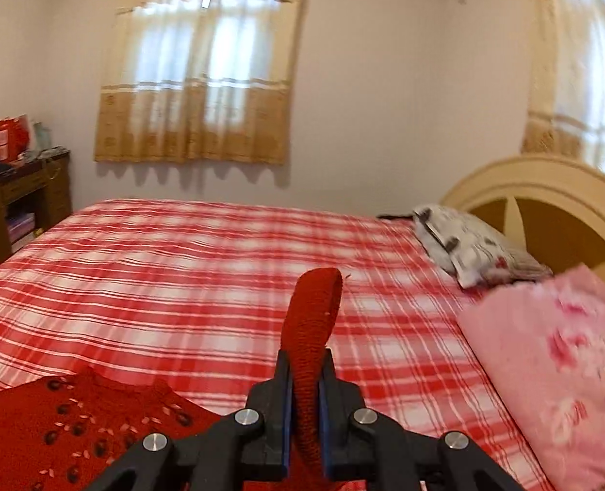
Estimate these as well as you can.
**If I drew a straight line from the point at (168, 455) to the patterned white pillow seen at (467, 247), how long would it be?**
~1.008 m.

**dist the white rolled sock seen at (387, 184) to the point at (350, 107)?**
No white rolled sock in view.

